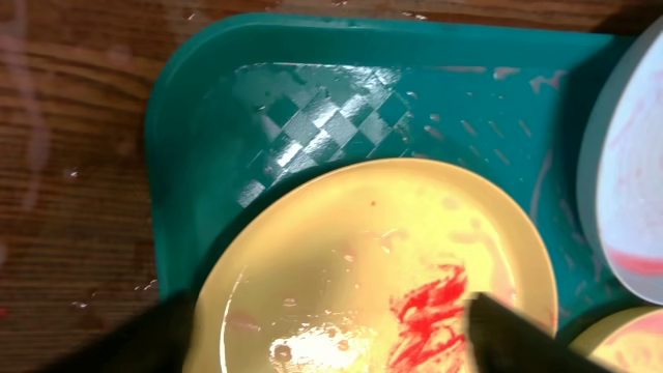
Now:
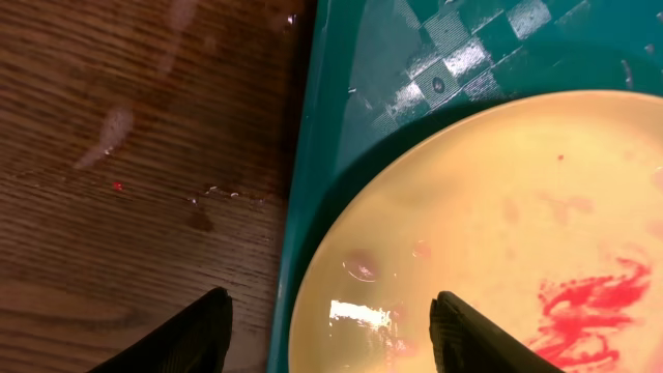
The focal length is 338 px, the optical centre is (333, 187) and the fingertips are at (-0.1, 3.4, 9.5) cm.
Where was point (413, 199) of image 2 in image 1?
[268, 262]
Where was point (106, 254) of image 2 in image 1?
out of view
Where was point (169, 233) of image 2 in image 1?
[61, 340]
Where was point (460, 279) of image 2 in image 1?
[327, 312]
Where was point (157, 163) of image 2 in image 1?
[37, 282]
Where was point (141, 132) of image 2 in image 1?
[17, 259]
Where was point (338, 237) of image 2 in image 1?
[213, 306]
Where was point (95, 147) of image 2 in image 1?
out of view
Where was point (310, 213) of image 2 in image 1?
[181, 289]
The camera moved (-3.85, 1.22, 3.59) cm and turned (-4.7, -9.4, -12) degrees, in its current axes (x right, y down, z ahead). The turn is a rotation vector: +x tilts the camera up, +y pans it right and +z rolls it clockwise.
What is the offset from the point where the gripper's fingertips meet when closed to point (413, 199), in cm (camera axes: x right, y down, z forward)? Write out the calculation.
Same point in image 1: (268, 262)
Lens distortion: small
With the camera's turn undone = (268, 262) rotated by (4.7, 9.4, 12) degrees = (314, 223)
Shift in x = 314 - 413 = -99 px
Pixels from centre = 314 - 333 = -19 px
Depth = (focal length · move right - pixels from centre · move ahead) / shift = (338 · (-3.85) - (-19) · 3.59) / (-99) = (-1301.3 - (-68.21)) / (-99) = -1233.09 / (-99) = 12.5 cm
Right of the camera = (x - centre x) · depth / focal length = (413 - 333) · 12.5 / 338 = 3.0 cm
Down from the camera = (y - centre y) · depth / focal length = (199 - 187) · 12.5 / 338 = 0.4 cm
From the fingertips = (right, down, depth) - fingertips = (3.0, 0.4, 12.5) - (-0.1, 3.4, 9.5) = (3.1, -3.0, 3.0) cm
Would closing now pinch that exact spot? no
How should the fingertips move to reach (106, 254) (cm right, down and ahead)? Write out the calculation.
Same point in image 1: out of view, so can't triangulate
Estimated depth ≈ 13.2 cm
Right of the camera = (x - centre x) · depth / focal length = (106 - 333) · 13.2 / 338 = -8.9 cm
Down from the camera = (y - centre y) · depth / focal length = (254 - 187) · 13.2 / 338 = 2.6 cm
From the fingertips = (right, down, depth) - fingertips = (-8.9, 2.6, 13.2) - (-0.1, 3.4, 9.5) = (-8.8, -0.8, 3.7) cm
Would closing now pinch that exact spot? no
